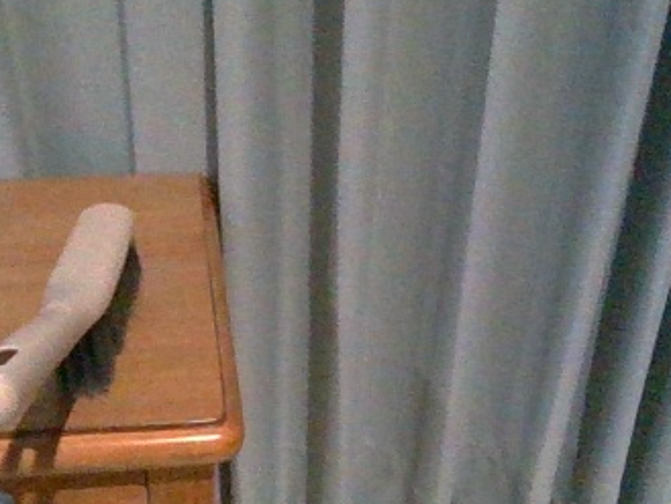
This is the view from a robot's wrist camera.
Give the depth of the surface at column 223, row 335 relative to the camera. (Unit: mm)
505
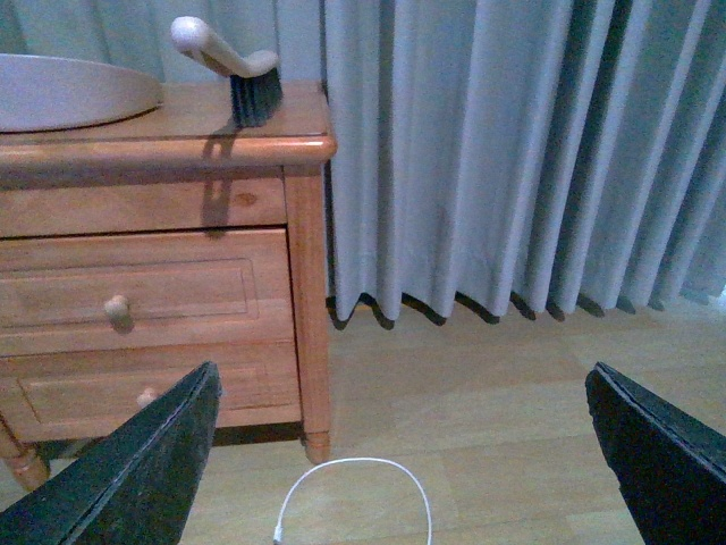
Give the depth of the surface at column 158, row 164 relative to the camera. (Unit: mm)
409
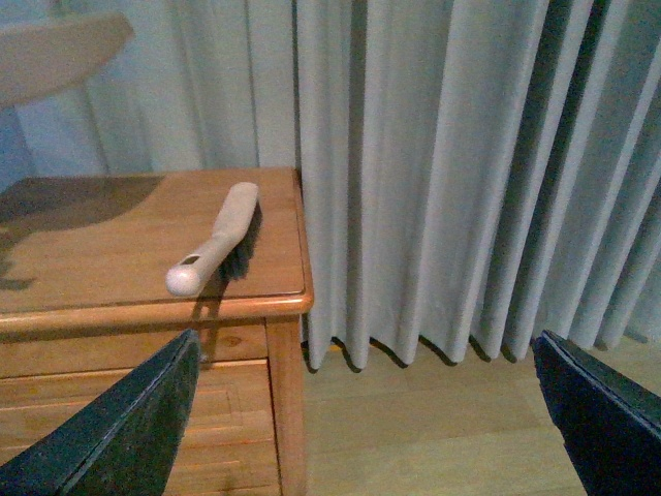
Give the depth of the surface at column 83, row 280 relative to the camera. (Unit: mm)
459
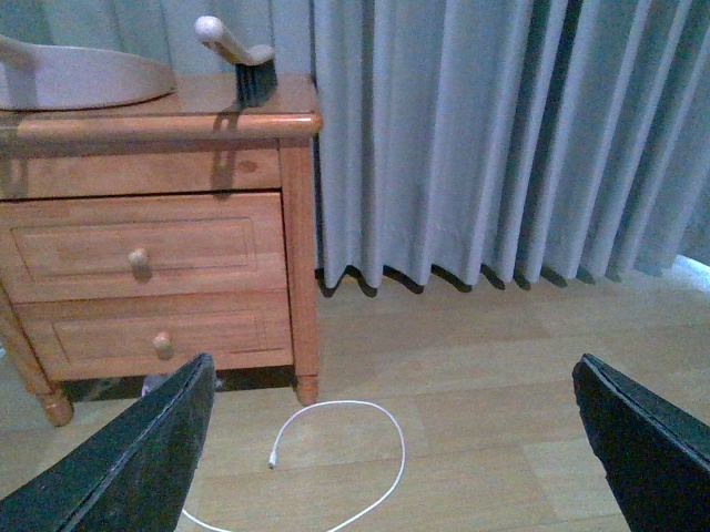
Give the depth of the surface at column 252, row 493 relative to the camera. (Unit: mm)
647
